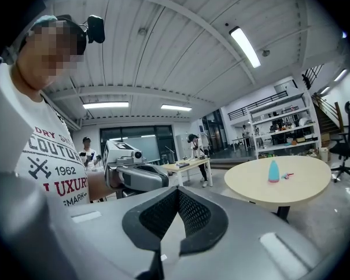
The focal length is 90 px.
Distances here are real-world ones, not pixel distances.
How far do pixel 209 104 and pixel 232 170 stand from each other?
3.306 metres

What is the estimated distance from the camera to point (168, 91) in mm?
2464

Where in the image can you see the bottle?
(274, 172)

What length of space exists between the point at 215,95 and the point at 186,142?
8.078 feet

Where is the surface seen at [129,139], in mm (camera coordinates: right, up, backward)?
(-2082, 23, -3754)

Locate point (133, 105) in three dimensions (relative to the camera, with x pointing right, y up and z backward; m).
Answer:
(-1.442, 1.197, -2.789)

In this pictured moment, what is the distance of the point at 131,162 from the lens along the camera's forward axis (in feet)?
0.620

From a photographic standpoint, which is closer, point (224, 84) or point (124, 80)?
point (124, 80)

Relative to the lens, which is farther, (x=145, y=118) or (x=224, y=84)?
(x=145, y=118)

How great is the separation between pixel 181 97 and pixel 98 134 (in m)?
3.511

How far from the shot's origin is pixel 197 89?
2544 mm

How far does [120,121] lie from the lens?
3408 mm

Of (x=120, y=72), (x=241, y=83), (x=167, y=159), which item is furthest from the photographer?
(x=167, y=159)

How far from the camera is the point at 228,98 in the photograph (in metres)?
3.039

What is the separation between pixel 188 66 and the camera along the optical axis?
1.660 meters

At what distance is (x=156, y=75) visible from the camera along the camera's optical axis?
5.836 ft

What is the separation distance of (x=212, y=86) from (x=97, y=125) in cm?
456.5

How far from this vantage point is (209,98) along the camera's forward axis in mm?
3178
